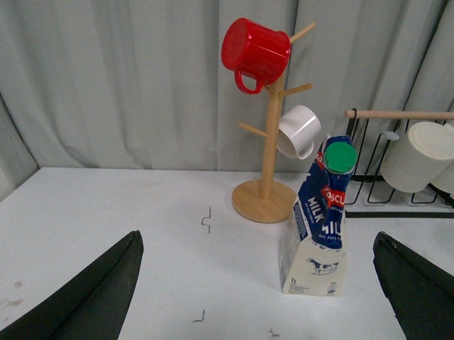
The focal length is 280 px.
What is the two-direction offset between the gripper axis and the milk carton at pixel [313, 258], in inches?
right 3.5 in; down 6.7 in

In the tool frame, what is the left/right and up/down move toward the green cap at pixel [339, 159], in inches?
right 4.0 in; down 2.2 in

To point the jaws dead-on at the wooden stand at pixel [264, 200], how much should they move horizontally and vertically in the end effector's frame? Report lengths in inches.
right 2.4 in; down 9.2 in

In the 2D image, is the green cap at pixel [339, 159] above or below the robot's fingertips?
above

